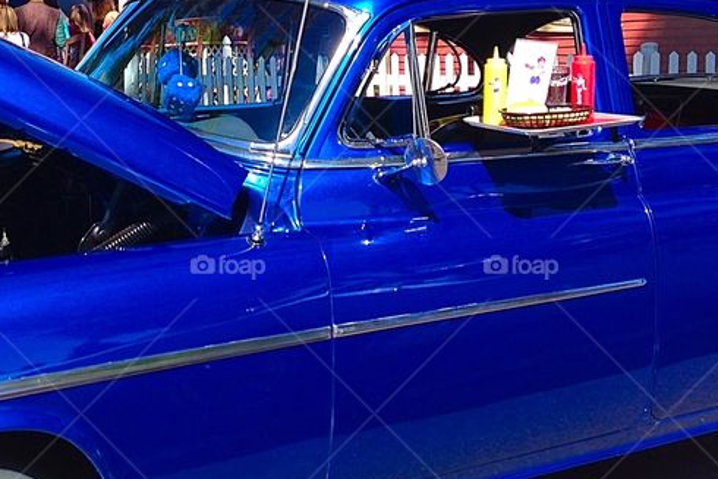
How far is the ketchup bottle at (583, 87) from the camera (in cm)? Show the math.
Edges: (588, 54), (586, 121)
Real size ≈ 20.3 cm
Apparent size = √((588 − 586)² + (121 − 54)²) = 67 px
Focal length ≈ 1240 px
Distance = focal length × real size / apparent size = 1240 × 20.3 / 67 = 375.7 cm
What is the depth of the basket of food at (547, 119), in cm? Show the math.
Edges: (503, 123), (592, 114)
Real size ≈ 25.9 cm
Apparent size = √((592 − 503)² + (123 − 114)²) = 89 px
Distance = focal length × real size / apparent size = 1240 × 25.9 / 89 = 360.9 cm
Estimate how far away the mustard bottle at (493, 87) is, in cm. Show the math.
Edges: (496, 48), (493, 126)
Real size ≈ 23.0 cm
Apparent size = √((496 − 493)² + (126 − 48)²) = 78 px
Distance = focal length × real size / apparent size = 1240 × 23.0 / 78 = 365.6 cm
